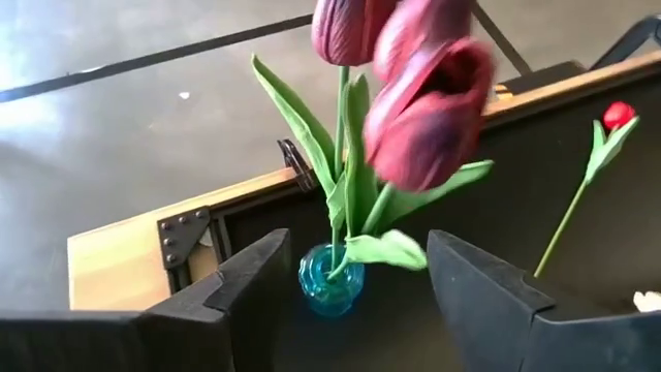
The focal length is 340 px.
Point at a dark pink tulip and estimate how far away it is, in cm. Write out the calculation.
Pixel: (423, 123)
Endpoints: (397, 187), (459, 39)
Apparent size = sqrt((459 - 397)^2 + (187 - 39)^2) = 160 px
Actual size: about 4.8 cm
Distance from the camera = focal length * actual size / apparent size = 340 * 4.8 / 160 = 10.2 cm
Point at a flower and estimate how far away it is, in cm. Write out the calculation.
Pixel: (621, 113)
Endpoints: (606, 127), (628, 104)
Apparent size = sqrt((628 - 606)^2 + (127 - 104)^2) = 32 px
Actual size: about 4.2 cm
Distance from the camera = focal length * actual size / apparent size = 340 * 4.2 / 32 = 44.6 cm
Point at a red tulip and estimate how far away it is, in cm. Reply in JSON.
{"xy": [347, 20], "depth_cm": 12.7}
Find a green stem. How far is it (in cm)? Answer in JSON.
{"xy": [584, 184], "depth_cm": 43.5}
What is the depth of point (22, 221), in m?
1.32
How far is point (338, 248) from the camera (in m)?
0.25
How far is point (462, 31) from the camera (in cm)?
10.3
